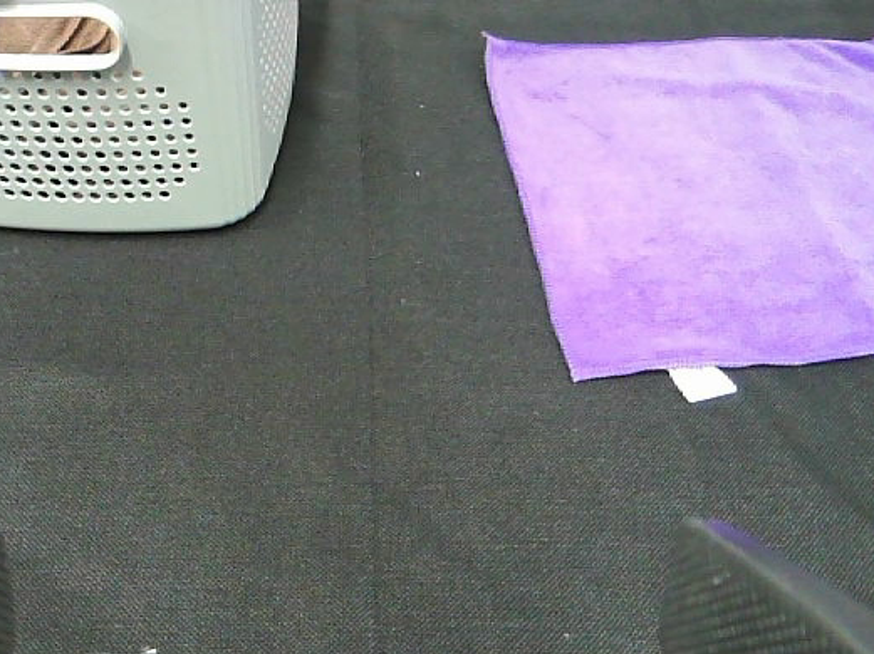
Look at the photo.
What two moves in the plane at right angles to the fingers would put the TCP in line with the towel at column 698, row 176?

8.5 in right, then 0.1 in up

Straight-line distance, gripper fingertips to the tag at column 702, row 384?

13.0 in

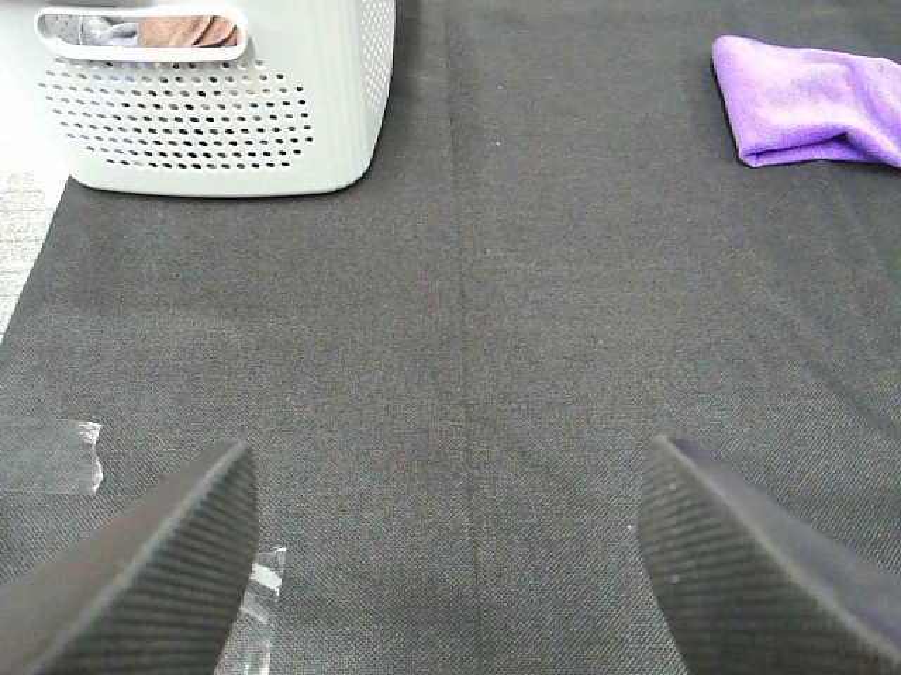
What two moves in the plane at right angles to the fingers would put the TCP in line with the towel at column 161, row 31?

5.5 in left, then 3.0 in up

